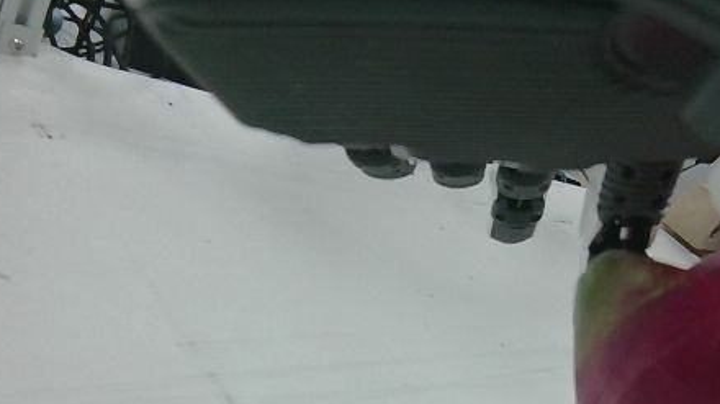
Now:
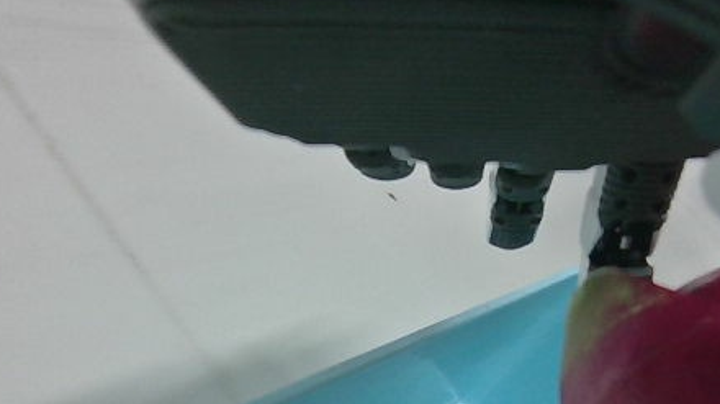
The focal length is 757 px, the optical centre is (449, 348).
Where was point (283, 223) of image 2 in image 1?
out of view
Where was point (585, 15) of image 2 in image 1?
on the gripper
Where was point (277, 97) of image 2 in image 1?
on the gripper
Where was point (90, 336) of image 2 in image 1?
out of view
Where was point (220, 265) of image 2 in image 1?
out of view
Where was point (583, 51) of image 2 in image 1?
on the gripper
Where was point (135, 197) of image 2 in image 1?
out of view
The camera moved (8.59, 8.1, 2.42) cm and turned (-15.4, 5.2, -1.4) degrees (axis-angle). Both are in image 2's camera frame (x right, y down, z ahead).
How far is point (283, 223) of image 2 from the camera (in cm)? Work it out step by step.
In image 1: out of view, so can't triangulate
Depth by eye ~ 41.6 cm
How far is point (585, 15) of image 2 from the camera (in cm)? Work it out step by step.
In image 1: it moves with the camera, so can't triangulate
Depth by eye ~ 7.8 cm
